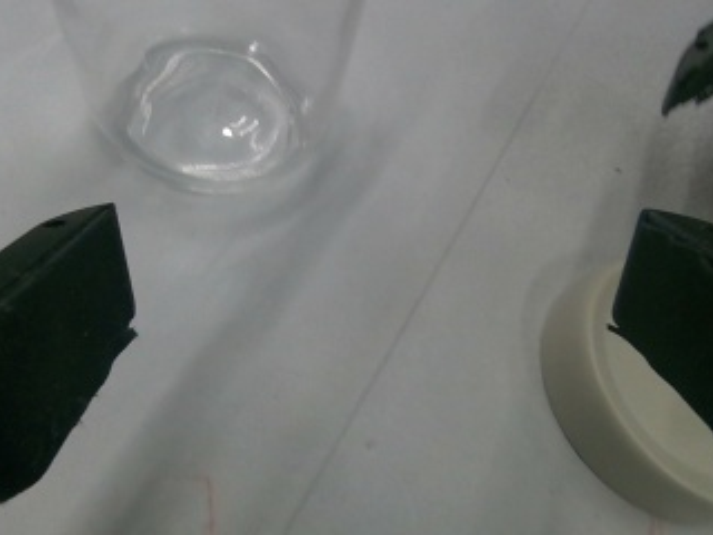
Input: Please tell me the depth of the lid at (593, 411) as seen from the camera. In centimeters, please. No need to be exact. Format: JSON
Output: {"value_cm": 14}
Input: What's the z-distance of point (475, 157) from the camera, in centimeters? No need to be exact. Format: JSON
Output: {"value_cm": 20}
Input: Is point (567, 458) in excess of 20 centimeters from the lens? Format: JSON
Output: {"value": false}
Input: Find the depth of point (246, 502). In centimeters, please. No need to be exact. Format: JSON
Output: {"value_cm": 12}
